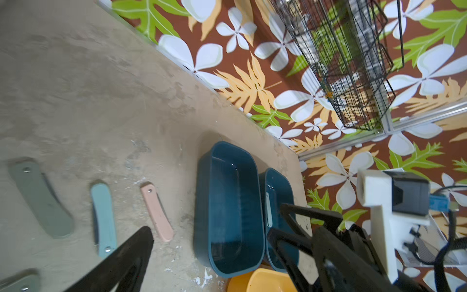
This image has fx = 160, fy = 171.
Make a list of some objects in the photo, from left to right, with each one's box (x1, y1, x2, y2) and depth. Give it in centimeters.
light blue plastic strip: [90, 183, 117, 258], 23.9 cm
pink plastic strip: [141, 184, 174, 242], 28.5 cm
dark blue plastic bin: [193, 142, 265, 278], 38.5 cm
black wire basket: [271, 0, 395, 130], 40.5 cm

